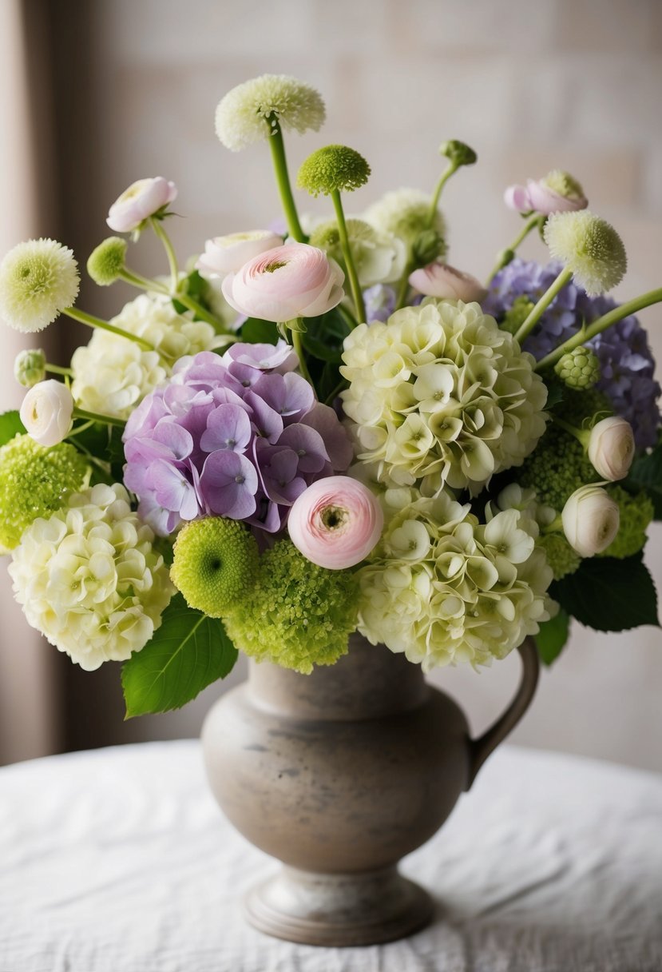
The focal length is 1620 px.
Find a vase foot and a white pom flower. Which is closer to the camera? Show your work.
Vase foot: pixel (338, 908), depth: about 114.1 cm
White pom flower: pixel (93, 579), depth: about 99.3 cm
Comparison: 99.3 < 114.1
Closer to the camera: white pom flower
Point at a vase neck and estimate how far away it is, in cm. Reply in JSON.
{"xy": [342, 685], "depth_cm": 110.1}
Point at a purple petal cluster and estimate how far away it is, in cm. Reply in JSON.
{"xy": [230, 440], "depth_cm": 98.0}
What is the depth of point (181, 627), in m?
1.04
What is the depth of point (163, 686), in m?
1.03
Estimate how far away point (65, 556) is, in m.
0.99
